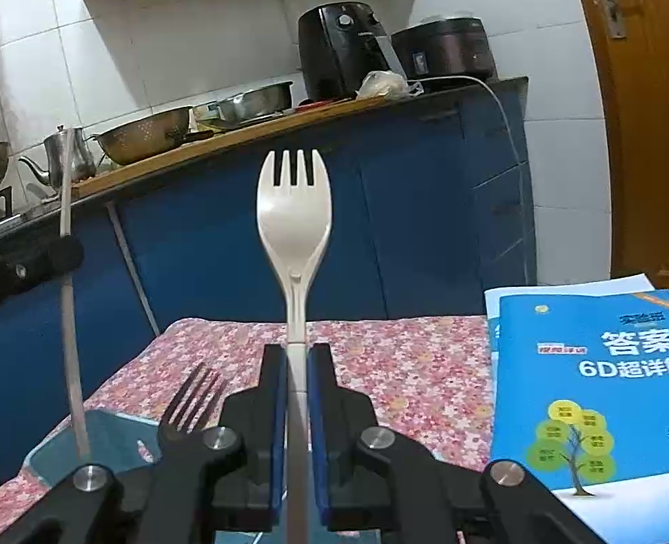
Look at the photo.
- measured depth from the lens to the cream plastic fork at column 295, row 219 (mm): 147
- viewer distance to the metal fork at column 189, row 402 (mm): 183
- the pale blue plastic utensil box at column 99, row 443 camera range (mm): 200
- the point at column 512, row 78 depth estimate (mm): 1137
